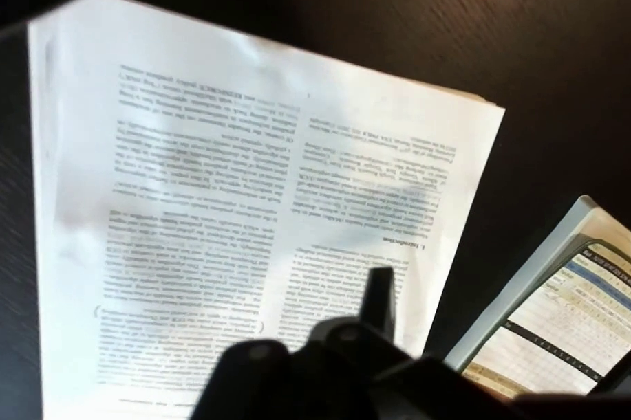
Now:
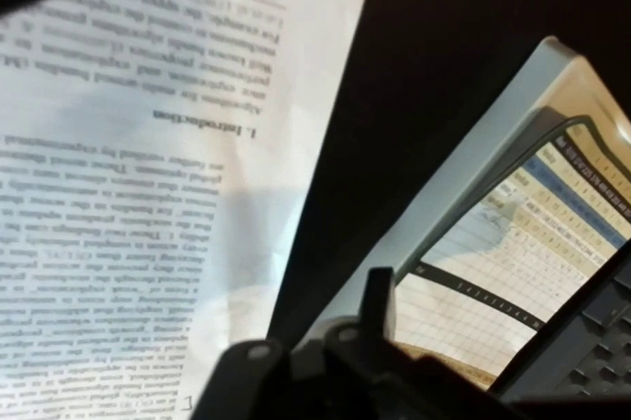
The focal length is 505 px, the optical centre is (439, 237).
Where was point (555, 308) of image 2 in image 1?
[609, 366]
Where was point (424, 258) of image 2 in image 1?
[510, 317]
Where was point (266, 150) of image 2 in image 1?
[428, 255]
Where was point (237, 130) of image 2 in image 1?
[416, 245]
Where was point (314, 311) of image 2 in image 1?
[447, 349]
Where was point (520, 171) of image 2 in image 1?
[564, 269]
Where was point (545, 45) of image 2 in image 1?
[580, 200]
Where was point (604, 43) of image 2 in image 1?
[623, 196]
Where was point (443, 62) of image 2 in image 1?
[520, 211]
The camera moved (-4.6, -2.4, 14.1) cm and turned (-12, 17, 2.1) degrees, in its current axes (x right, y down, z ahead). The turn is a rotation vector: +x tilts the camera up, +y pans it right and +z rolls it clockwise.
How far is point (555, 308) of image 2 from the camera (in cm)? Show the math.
Same point in image 1: (609, 366)
Lens distortion: small
Corrected for the turn = (609, 366) rotated by (12, -17, -2.1) degrees = (453, 250)
Shift in x = 453 - 555 = -102 px
Pixels from centre = 453 - 439 = 14 px
Depth = (focal length * move right - pixels from centre * move ahead) / shift = (505 * (-4.6) - 14 * 14.1) / (-102) = (-2323 - 197.4) / (-102) = -2520.4 / (-102) = 24.7 cm
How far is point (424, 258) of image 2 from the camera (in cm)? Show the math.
Same point in image 1: (510, 317)
Lens distortion: small
Corrected for the turn = (510, 317) rotated by (12, -17, -2.1) degrees = (359, 210)
Shift in x = 359 - 424 = -65 px
Pixels from centre = 359 - 439 = -80 px
Depth = (focal length * move right - pixels from centre * move ahead) / shift = (505 * (-4.6) - (-80) * 14.1) / (-65) = (-2323 - (-1128)) / (-65) = -1195 / (-65) = 18.4 cm
